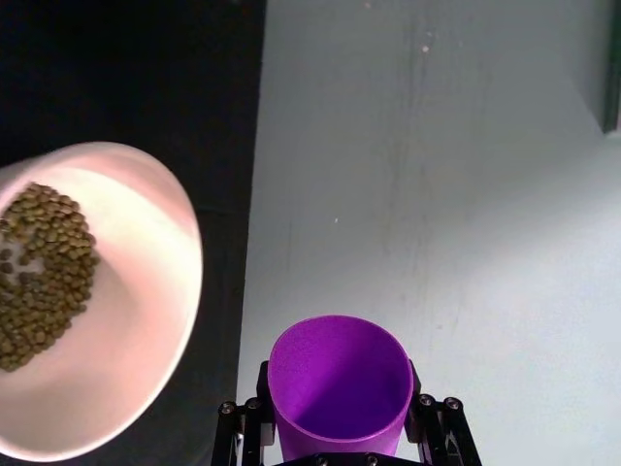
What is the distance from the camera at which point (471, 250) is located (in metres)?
0.673

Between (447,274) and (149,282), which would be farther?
(447,274)

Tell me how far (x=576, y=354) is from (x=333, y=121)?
587mm

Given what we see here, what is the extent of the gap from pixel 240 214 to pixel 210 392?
0.196m

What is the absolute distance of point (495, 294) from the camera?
66.3cm

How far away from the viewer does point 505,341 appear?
0.659 meters

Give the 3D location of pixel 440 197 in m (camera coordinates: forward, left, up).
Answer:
(0.686, -0.234, 0.065)

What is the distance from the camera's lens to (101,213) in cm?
21.5

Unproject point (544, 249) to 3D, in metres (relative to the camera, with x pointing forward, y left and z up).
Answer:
(0.641, -0.397, -0.027)

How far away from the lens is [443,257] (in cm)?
68.5

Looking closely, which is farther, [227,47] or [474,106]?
[474,106]

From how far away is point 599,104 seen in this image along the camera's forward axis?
0.618m

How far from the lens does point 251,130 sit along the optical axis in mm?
444

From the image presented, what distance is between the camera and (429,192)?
69.1 cm

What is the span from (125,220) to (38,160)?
0.289 ft

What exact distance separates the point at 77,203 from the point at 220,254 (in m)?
0.200

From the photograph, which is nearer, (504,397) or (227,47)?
(227,47)
